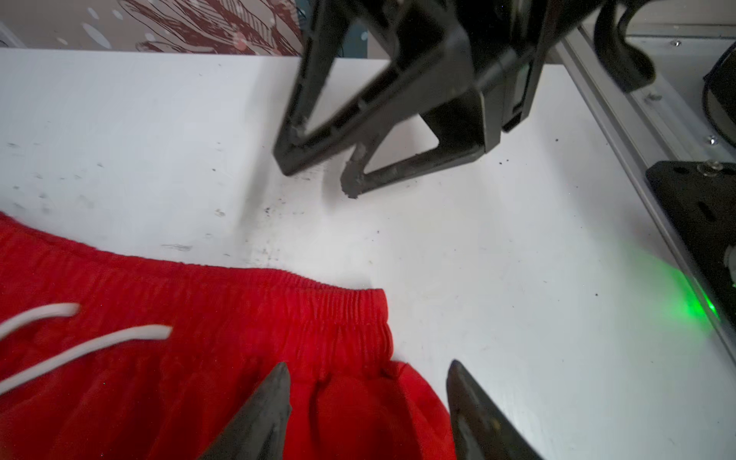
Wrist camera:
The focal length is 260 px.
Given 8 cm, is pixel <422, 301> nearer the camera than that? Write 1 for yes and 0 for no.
0

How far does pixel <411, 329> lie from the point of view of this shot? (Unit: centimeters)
about 15.1 cm

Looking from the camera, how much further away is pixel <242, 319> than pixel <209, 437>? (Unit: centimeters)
about 3.2 cm

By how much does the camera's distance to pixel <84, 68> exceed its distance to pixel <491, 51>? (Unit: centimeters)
about 18.8 cm

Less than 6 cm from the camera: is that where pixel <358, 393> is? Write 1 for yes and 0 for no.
0

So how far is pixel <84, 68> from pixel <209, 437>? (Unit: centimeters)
about 37.0 cm

